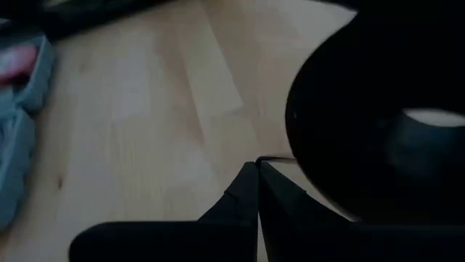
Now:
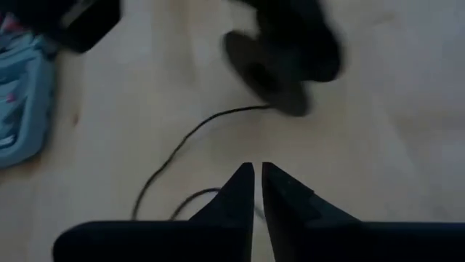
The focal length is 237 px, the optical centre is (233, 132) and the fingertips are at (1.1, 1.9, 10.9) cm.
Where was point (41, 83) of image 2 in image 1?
[20, 141]
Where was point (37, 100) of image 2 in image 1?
[15, 160]
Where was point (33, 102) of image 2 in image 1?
[11, 162]
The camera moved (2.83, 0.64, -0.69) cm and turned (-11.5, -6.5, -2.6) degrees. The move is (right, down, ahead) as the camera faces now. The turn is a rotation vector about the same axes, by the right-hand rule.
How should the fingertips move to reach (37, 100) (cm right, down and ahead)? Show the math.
Match in image 1: (15, 160)
Lens distortion: small
Corrected for the turn = (15, 160) rotated by (11.5, 6.5, 2.6) degrees = (60, 103)
Shift in x = 60 − 37 = 23 px
Pixels from centre = 60 − 233 = -173 px
Depth = (focal length × move right − pixels from centre × move ahead) ÷ shift = (237 × 2.83 − (-173) × (-0.69)) ÷ 23 = (670.71 − 119.37) ÷ 23 = 551.34 ÷ 23 = 24.0 cm
Right of the camera ≈ -20.2 cm
Down from the camera ≈ -3.2 cm
From the fingertips = (right, down, depth) − fingertips = (-20.2, -3.2, 24.0) − (1.1, 1.9, 10.9) = (-21.3, -5.1, 13.1) cm
Between the fingers? no
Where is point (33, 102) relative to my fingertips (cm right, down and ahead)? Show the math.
Match in image 1: (11, 162)
Lens distortion: small
Corrected for the turn = (11, 162) rotated by (11.5, 6.5, 2.6) degrees = (57, 105)
Shift in x = 57 − 33 = 24 px
Pixels from centre = 57 − 233 = -176 px
Depth = (focal length × move right − pixels from centre × move ahead) ÷ shift = (237 × 2.83 − (-176) × (-0.69)) ÷ 24 = (670.71 − 121.44) ÷ 24 = 549.27 ÷ 24 = 22.9 cm
Right of the camera ≈ -19.6 cm
Down from the camera ≈ -2.9 cm
From the fingertips = (right, down, depth) − fingertips = (-19.6, -2.9, 22.9) − (1.1, 1.9, 10.9) = (-20.7, -4.8, 12.0) cm
Between the fingers? no
